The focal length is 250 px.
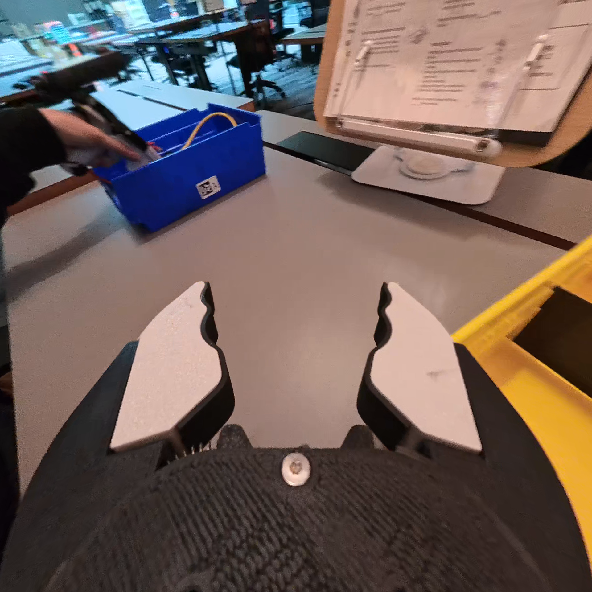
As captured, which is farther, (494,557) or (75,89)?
(75,89)

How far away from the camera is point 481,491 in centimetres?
5.0

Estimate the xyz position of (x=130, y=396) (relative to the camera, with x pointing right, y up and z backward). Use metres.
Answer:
(-0.045, -0.027, -0.068)

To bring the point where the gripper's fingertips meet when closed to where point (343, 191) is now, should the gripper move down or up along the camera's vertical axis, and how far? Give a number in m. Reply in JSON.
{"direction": "up", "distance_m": 0.182}

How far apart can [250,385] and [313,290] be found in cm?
13.5

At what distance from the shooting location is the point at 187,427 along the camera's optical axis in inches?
2.43

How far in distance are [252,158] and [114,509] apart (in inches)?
21.44

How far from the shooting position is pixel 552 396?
0.206 meters

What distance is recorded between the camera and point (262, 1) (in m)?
2.759

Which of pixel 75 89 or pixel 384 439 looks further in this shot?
pixel 75 89

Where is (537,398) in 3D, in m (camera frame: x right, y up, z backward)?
(0.202, -0.086, -0.207)

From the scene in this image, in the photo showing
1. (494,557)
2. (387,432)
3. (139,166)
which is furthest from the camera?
(139,166)

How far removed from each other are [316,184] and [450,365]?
463 mm

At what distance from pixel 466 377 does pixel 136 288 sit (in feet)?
1.341

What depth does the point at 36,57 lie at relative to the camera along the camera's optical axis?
3772mm

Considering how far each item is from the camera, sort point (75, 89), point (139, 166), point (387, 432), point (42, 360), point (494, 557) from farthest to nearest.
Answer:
1. point (139, 166)
2. point (75, 89)
3. point (42, 360)
4. point (387, 432)
5. point (494, 557)

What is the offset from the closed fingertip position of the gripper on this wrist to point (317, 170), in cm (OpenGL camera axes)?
(4.3, 24.9, -36.5)

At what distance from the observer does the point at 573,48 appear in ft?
0.748

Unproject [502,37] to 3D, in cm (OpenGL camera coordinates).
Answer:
(21.0, 26.4, -25.4)

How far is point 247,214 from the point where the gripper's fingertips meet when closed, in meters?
0.344

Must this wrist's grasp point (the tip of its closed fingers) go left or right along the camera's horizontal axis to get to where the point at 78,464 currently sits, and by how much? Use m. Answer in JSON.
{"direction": "left", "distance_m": 0.047}

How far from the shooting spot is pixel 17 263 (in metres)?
0.447

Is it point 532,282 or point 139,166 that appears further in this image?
point 139,166

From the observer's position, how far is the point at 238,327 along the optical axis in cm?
29.7

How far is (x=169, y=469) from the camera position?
0.050 meters

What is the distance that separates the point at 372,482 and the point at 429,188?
467mm

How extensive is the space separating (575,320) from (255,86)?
449.6 cm
